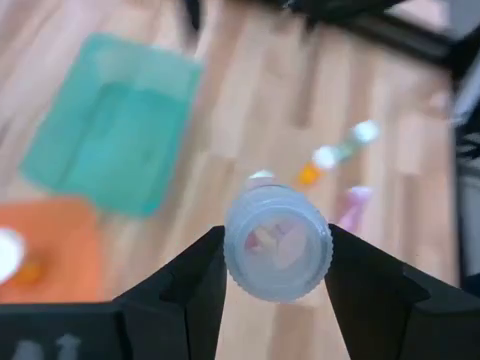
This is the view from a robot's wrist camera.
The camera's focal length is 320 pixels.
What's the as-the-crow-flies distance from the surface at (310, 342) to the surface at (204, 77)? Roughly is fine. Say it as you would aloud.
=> thirty-six centimetres
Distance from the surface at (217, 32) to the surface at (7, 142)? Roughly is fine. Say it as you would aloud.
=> thirty-one centimetres
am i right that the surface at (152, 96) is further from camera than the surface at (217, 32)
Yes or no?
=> no
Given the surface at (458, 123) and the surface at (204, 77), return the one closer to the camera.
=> the surface at (204, 77)
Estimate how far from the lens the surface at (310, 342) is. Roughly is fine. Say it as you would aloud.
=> thirty-five centimetres
